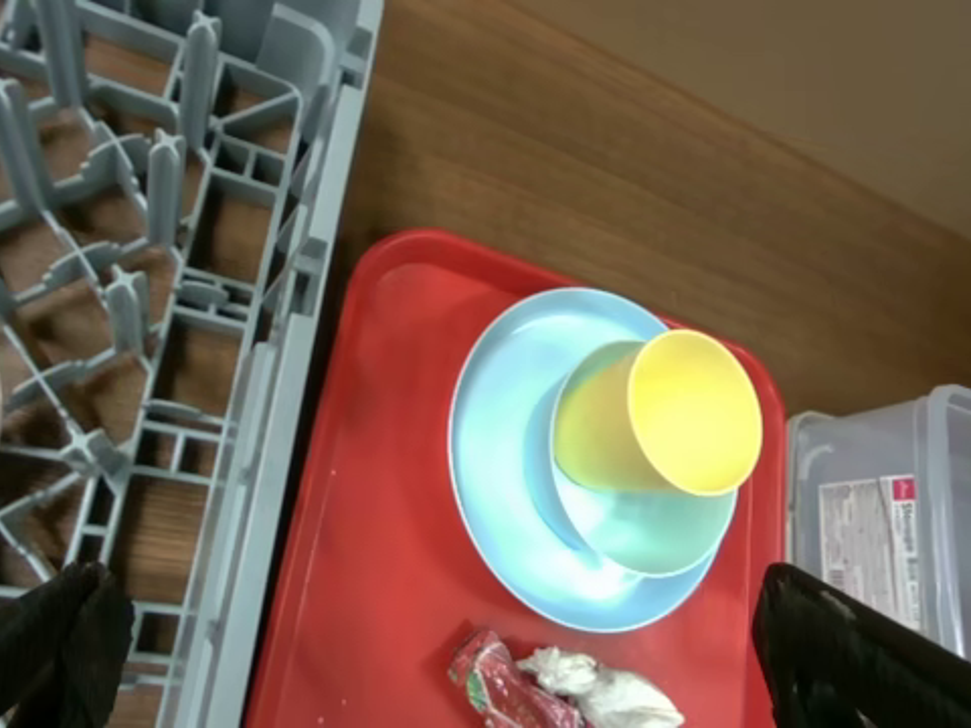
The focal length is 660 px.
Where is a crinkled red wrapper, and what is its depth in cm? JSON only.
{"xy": [506, 684], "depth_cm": 31.5}
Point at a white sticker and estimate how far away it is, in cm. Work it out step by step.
Pixel: (866, 506)
Edges: (823, 556), (918, 551)
Apparent size = √((918 - 823)² + (556 - 551)²) = 95 px
Physical size ≈ 5.4 cm
Depth = focal length · physical size / apparent size = 660 · 5.4 / 95 = 37.5 cm
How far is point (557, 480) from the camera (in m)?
0.337
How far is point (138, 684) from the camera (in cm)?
26.0
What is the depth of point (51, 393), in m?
0.249
